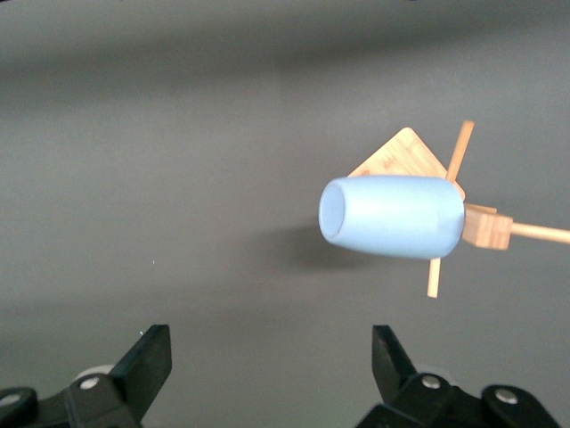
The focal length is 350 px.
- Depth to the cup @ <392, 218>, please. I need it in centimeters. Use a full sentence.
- From the viewpoint of this photo, the cup @ <392, 218> is 27.3 centimeters away.
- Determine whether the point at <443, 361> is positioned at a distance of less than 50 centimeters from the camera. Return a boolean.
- False
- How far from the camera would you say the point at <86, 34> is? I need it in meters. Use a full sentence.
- The point at <86, 34> has a depth from the camera of 0.609 meters.
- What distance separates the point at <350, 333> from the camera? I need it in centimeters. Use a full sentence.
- The range from the camera to the point at <350, 333> is 64.1 centimeters.
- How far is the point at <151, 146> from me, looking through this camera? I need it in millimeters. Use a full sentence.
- The point at <151, 146> lies at roughly 629 millimeters from the camera.
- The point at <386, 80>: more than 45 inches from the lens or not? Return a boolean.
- False
